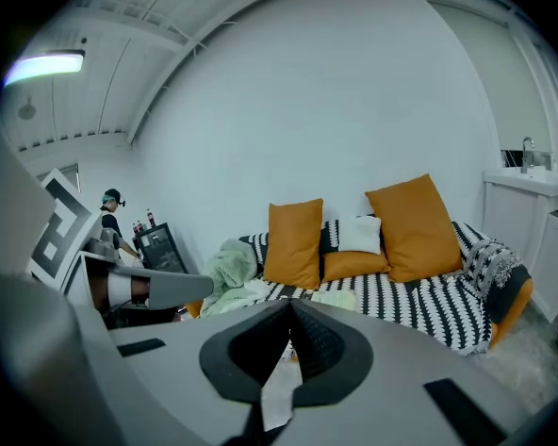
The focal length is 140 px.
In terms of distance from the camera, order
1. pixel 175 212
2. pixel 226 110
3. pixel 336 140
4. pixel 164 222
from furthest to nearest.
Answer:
pixel 164 222 > pixel 175 212 > pixel 226 110 > pixel 336 140

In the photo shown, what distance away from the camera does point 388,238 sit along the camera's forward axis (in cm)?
59.3

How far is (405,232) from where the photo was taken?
1.743ft

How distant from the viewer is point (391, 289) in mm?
503

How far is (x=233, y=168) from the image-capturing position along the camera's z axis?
42.88 inches

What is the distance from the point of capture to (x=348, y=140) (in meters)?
0.712

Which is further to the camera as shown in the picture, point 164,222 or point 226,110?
point 164,222

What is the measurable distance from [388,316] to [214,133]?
1.635m

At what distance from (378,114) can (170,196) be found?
220.2 cm

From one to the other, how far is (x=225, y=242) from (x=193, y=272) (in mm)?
1223

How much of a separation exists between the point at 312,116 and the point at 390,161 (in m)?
0.539

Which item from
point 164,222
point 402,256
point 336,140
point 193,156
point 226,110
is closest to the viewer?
point 402,256

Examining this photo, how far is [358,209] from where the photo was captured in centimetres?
80.0

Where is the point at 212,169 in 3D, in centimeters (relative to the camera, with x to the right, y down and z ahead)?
(-59.2, -47.5, 118.3)

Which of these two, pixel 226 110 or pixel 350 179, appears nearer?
pixel 350 179

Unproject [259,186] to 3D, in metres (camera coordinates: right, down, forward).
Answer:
(-0.144, -0.271, 1.037)

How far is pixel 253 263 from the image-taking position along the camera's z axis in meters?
1.035

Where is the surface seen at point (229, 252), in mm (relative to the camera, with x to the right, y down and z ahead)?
(-370, 215, 1031)

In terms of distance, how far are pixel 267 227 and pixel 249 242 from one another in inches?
7.88

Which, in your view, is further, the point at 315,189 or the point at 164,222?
the point at 164,222

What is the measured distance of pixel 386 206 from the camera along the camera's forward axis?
625 millimetres

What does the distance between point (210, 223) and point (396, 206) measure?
151.0 centimetres

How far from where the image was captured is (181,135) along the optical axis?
49.15 inches
